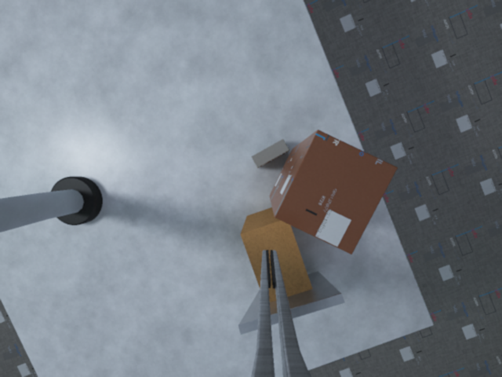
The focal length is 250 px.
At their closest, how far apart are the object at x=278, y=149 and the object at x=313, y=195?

0.2 inches

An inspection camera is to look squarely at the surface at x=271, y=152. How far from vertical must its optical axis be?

0 degrees

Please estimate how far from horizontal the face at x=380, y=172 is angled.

0 degrees

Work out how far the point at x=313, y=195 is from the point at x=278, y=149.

7.2 inches

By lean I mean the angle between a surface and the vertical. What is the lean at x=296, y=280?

90 degrees

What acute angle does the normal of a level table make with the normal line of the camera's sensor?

5 degrees

